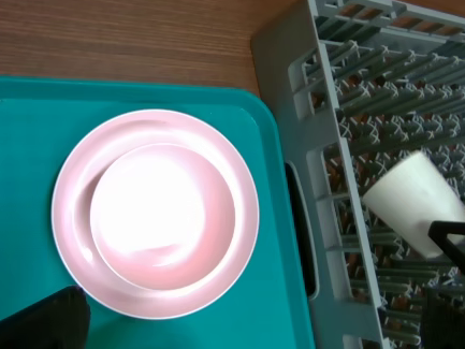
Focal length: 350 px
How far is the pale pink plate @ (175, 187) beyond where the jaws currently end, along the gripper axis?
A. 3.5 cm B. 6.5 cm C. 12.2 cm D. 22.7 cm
D

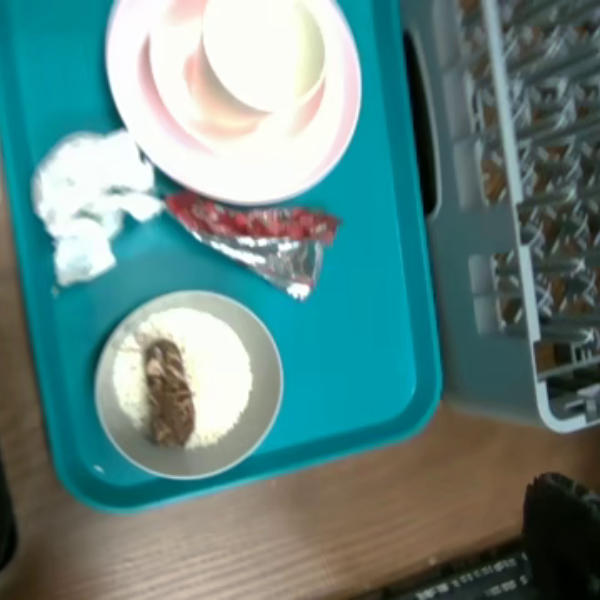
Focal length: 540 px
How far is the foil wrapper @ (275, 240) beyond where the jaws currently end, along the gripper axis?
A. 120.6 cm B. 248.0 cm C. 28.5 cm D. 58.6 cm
C

